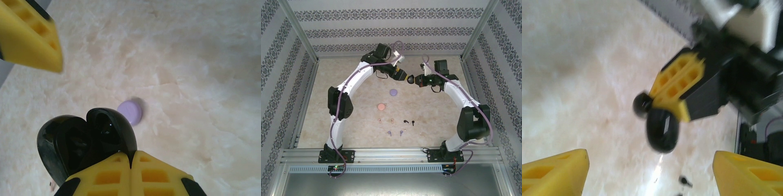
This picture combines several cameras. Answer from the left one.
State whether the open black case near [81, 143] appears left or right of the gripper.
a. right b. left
b
